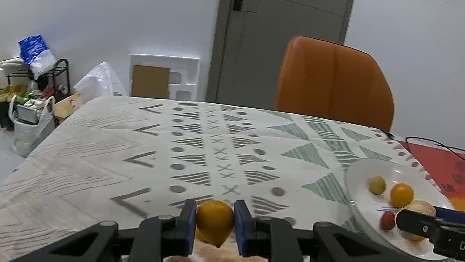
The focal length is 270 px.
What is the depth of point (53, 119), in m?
1.43
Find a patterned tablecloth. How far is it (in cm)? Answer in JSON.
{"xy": [147, 154], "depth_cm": 35.5}
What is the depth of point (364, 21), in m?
1.34
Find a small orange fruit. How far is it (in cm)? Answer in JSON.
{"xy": [215, 220], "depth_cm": 12.7}
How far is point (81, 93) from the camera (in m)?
1.48
